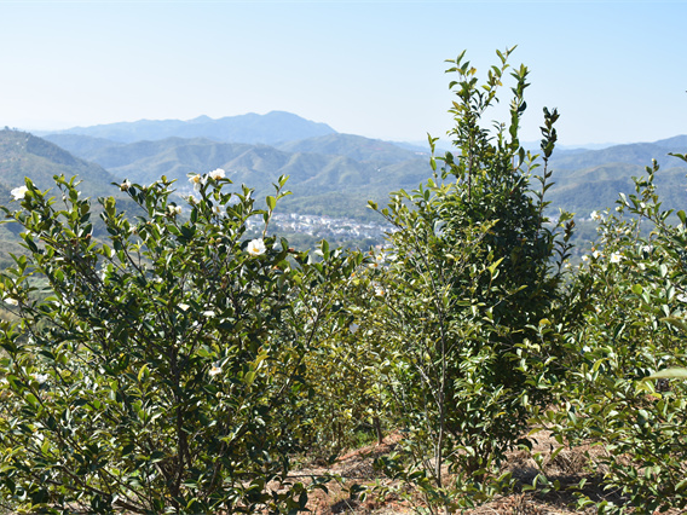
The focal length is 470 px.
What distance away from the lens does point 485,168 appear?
12.2ft

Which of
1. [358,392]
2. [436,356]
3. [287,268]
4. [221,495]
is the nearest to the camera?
[221,495]

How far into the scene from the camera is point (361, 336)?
3.77 metres

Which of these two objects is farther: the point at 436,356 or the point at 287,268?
the point at 436,356

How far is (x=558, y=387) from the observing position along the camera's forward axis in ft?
7.15

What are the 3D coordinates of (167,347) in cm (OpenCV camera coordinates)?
(-92, 47, 240)

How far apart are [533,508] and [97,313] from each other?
10.5 feet

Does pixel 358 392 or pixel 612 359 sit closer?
pixel 612 359

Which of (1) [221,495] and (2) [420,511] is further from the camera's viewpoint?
(2) [420,511]

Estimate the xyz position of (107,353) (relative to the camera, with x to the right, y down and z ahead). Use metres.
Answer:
(-1.17, 0.47, 2.27)

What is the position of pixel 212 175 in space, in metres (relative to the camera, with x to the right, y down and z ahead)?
(-0.71, -0.44, 2.52)

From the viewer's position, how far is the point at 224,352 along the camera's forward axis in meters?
2.17

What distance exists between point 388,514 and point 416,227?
2.17 metres

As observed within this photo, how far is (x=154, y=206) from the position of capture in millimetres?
2467

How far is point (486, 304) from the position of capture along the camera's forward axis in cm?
325

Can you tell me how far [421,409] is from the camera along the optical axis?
3501 millimetres

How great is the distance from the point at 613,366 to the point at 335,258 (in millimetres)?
1406

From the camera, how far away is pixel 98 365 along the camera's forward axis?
8.01 ft

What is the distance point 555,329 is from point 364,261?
106 centimetres

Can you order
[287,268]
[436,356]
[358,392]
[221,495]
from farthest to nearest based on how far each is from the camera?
[358,392] → [436,356] → [287,268] → [221,495]

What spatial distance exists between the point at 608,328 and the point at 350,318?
4.79 feet

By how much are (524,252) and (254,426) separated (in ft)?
7.44

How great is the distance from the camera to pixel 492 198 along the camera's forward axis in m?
3.51
